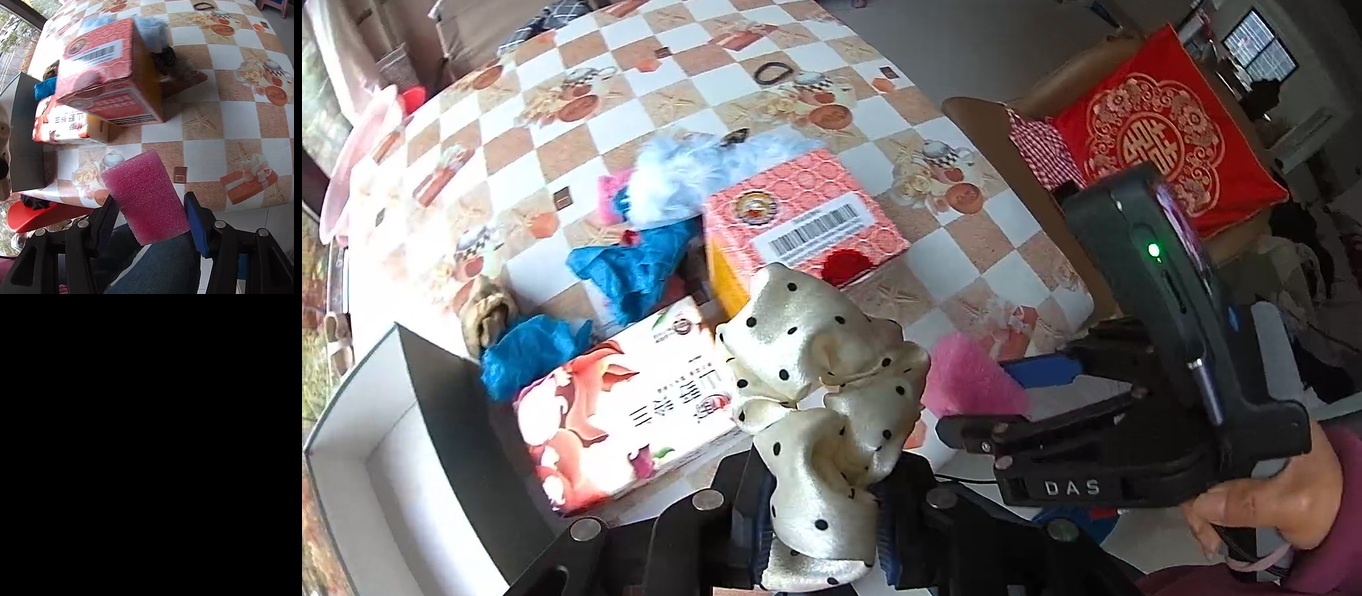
- How far from the camera would you say the small brown square near (180, 175) is (cm)?
- 22.2 centimeters.
- Estimate the distance that separates the checked tablecloth near (236, 125) and the pink sponge near (144, 197). (Unit: cm)
- 19.1 centimeters.
- how much further is the checked tablecloth near (236, 125) than the pink sponge near (144, 197) from the cam
(Unit: cm)
- 10.6 centimeters.
